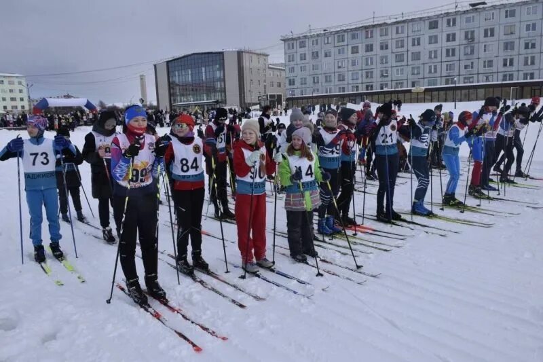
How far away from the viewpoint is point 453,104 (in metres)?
37.4

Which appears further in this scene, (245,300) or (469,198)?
(469,198)

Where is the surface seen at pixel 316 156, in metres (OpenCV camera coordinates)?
(0.66, -0.36, 5.44)

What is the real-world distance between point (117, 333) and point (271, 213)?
4.87 metres

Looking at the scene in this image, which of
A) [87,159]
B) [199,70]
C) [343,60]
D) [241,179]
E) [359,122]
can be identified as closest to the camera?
[241,179]

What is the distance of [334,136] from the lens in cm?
624

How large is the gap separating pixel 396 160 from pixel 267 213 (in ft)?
9.54

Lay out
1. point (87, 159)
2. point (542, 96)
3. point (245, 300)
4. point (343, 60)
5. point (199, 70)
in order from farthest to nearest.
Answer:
point (199, 70) → point (343, 60) → point (542, 96) → point (87, 159) → point (245, 300)

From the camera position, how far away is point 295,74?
196 feet

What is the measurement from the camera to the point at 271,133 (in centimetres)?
733

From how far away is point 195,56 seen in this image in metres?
76.1

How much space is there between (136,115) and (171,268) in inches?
88.5

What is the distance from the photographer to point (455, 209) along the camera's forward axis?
7898mm

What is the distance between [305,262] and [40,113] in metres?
5.17

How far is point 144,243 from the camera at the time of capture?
13.8 feet

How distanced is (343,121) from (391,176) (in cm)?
140

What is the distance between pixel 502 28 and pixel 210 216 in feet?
173

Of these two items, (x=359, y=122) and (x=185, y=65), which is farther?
(x=185, y=65)

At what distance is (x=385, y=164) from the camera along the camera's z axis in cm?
695

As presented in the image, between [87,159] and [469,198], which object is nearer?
[87,159]

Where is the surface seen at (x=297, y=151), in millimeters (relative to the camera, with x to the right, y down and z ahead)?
(367, -420, 5234)

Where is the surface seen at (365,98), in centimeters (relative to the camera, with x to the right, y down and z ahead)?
(1288, -1135, 5106)

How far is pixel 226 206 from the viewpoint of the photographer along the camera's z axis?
25.5 feet
